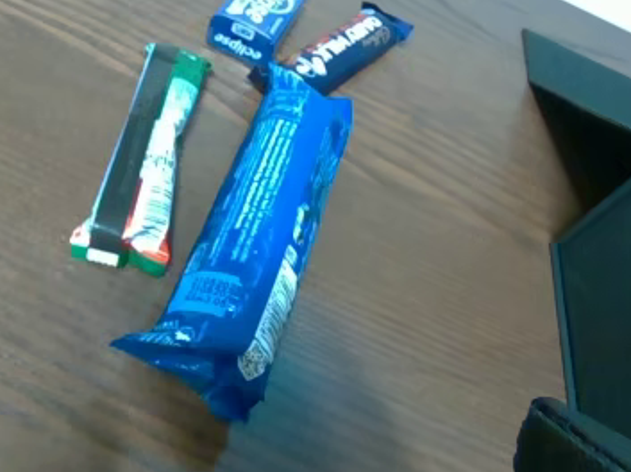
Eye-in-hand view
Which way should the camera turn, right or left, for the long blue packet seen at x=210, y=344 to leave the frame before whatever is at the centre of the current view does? Right.
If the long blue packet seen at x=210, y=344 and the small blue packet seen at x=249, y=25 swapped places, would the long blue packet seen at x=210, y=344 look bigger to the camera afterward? No.
